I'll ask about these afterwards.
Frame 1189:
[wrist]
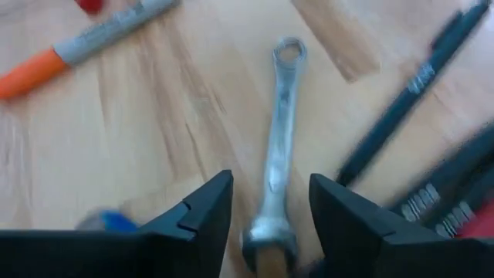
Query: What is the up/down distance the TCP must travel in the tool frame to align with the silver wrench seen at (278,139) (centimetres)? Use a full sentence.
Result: On the wrist cam picture, the silver wrench seen at (278,139) is away from where the fingers aim, vertically, by 1.3 cm up.
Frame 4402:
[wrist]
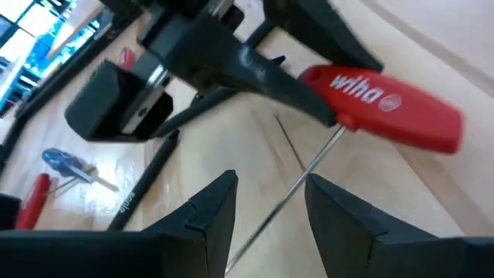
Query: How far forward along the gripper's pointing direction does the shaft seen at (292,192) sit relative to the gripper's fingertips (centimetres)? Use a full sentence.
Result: The approach depth from the fingertips to the shaft seen at (292,192) is about 2.6 cm.
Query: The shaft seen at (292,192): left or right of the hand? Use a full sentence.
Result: Relative to my fingers, the shaft seen at (292,192) is on my right.
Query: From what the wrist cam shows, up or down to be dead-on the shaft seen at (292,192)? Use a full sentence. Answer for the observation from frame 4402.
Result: For pointing at the shaft seen at (292,192), the required shift in the wrist image is down.
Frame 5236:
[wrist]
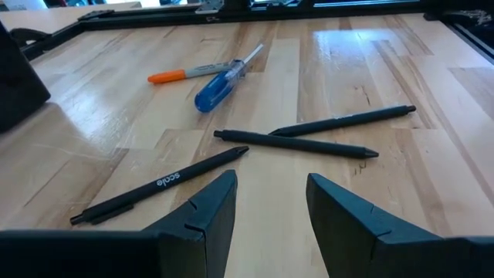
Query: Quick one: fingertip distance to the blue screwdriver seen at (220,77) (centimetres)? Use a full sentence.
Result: From the end effector fingertips to the blue screwdriver seen at (220,77) it is 21.3 cm.
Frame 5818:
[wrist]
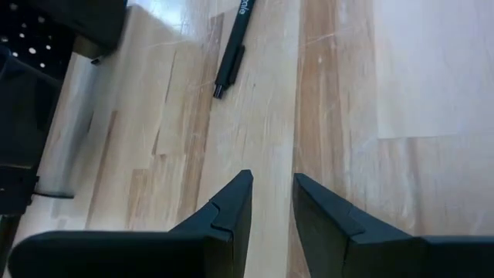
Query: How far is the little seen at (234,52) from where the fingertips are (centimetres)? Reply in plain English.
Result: Straight-line range from the fingertips to the little seen at (234,52): 11.4 cm.
